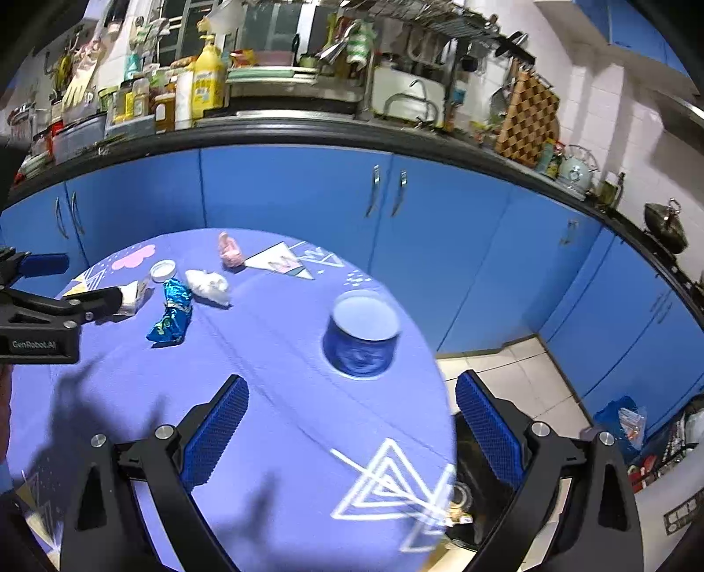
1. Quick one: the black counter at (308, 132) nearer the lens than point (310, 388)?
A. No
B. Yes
A. No
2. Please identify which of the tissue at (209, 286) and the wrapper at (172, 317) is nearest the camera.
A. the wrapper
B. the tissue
A. the wrapper
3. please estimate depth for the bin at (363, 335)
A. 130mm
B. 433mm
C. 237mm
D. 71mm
C. 237mm
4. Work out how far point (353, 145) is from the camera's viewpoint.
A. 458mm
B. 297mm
A. 458mm
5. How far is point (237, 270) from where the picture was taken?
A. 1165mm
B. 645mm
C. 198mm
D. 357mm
D. 357mm
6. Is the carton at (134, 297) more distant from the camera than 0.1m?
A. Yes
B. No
A. Yes
